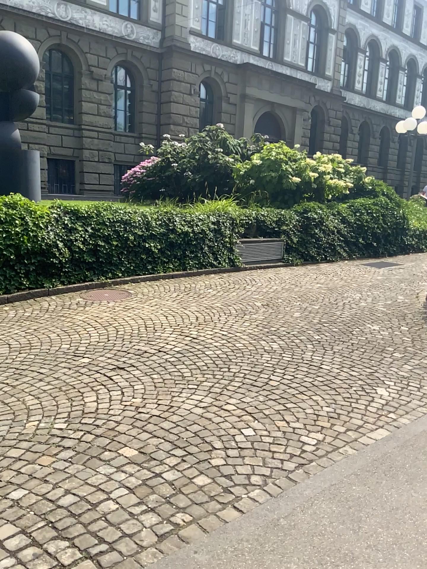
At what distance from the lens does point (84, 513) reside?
2.18 metres

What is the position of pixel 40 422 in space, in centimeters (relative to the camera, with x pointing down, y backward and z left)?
(97, -317, 116)

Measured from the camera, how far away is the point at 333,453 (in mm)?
2895

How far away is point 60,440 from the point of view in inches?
114

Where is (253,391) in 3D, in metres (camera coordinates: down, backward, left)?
(0.91, -3.81, -0.33)

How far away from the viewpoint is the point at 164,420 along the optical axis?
3.20m

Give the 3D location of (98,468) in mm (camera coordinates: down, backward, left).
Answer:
(1035, -2564, 622)

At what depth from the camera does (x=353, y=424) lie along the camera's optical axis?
333cm

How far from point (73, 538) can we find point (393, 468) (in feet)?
5.90

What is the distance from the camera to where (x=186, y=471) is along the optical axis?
8.47 ft

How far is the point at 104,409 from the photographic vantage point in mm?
3398

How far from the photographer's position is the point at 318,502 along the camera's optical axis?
2.37 meters

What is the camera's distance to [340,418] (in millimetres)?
3414

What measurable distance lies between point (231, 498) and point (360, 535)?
623mm

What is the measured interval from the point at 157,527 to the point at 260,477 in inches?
26.7
